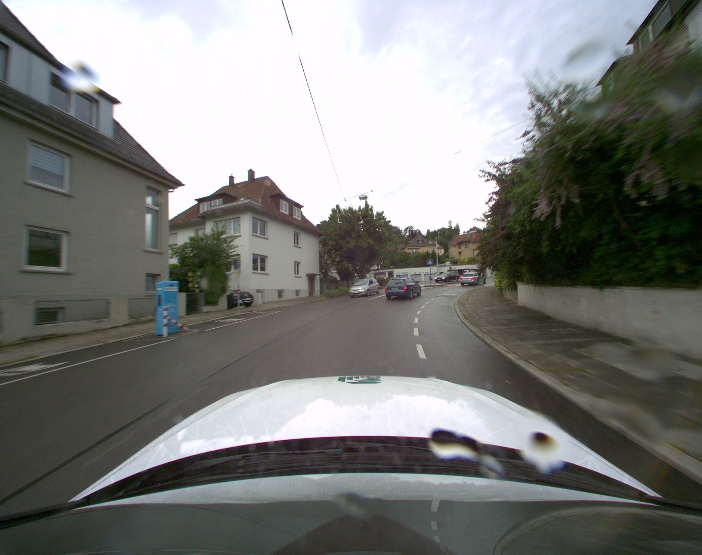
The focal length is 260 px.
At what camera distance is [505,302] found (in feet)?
37.7

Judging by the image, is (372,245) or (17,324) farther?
(372,245)

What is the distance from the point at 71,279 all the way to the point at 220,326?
5993 mm

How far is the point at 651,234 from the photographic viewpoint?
399cm

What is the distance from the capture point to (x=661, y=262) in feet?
13.8

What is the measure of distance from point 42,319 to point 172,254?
8.19 metres

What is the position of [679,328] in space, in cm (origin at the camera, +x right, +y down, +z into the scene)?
(525, 84, 425)

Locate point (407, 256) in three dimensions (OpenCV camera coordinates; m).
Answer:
(12.97, -4.89, 66.24)

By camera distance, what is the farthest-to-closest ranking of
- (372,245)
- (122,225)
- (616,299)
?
(372,245), (122,225), (616,299)

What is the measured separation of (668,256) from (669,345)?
1493 millimetres

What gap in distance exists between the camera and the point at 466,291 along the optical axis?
67.6ft

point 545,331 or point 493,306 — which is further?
point 493,306

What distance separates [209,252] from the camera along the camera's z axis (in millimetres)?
16005

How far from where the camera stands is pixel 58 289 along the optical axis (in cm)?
971

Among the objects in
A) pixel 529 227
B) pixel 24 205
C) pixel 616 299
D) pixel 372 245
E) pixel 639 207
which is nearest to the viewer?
pixel 639 207

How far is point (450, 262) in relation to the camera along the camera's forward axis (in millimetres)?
62412

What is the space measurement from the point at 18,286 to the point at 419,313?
14.1 metres

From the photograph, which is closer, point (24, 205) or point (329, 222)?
point (24, 205)

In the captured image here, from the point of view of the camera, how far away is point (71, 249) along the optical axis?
10147mm

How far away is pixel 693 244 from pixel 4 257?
16957 millimetres

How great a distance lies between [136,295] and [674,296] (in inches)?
694

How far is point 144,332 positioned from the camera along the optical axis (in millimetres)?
9525

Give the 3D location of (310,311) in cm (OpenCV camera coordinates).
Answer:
(-220, 171, 1279)
